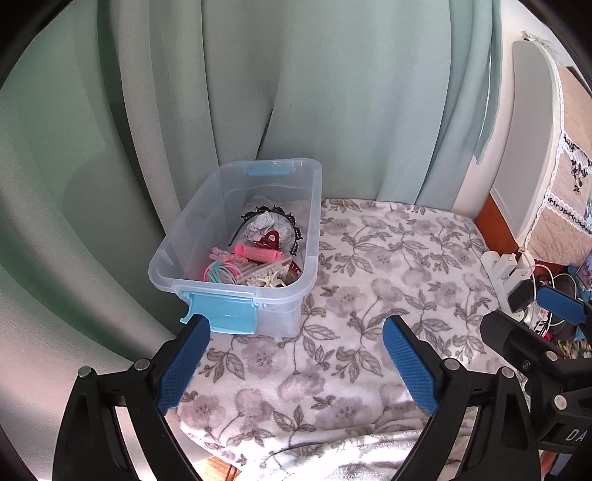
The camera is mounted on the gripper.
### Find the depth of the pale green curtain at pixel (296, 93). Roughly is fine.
33 centimetres

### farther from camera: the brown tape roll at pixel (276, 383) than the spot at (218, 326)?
not in this picture

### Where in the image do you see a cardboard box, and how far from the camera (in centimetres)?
can't see any cardboard box

